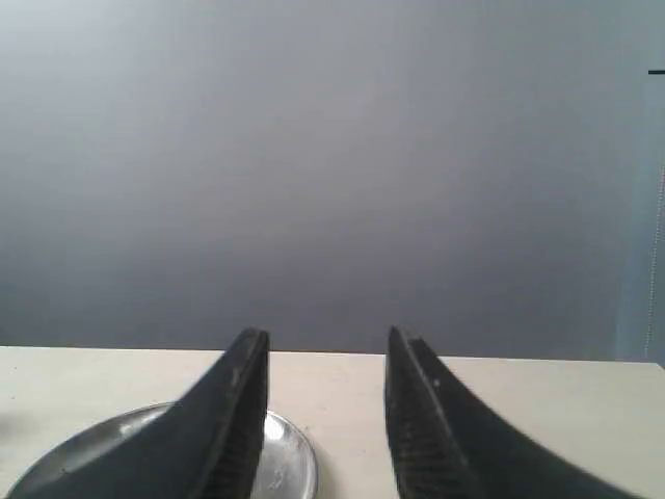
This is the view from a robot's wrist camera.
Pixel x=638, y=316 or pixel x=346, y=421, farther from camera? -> pixel x=638, y=316
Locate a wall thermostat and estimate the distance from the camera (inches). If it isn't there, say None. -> None
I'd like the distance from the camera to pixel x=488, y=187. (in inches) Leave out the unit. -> 33.0
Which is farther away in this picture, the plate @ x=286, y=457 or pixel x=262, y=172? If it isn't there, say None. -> pixel x=262, y=172
